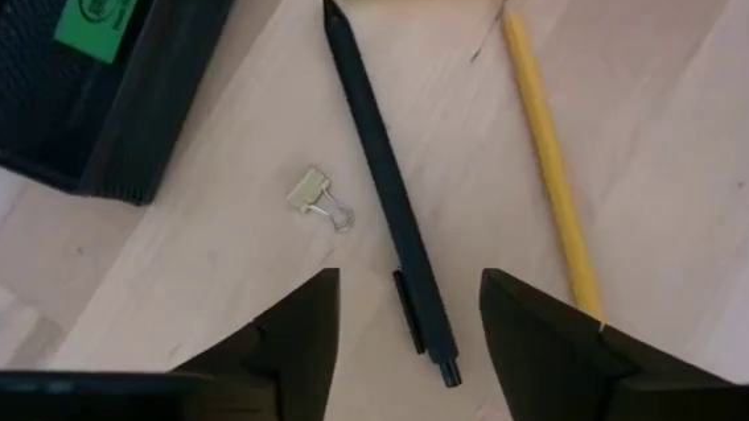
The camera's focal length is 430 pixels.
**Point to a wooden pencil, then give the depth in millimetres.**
(547,157), 148 millimetres

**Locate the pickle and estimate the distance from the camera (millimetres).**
not in the image

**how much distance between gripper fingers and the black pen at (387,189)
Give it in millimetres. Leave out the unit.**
49

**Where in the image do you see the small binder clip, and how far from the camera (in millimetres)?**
(317,198), 156 millimetres

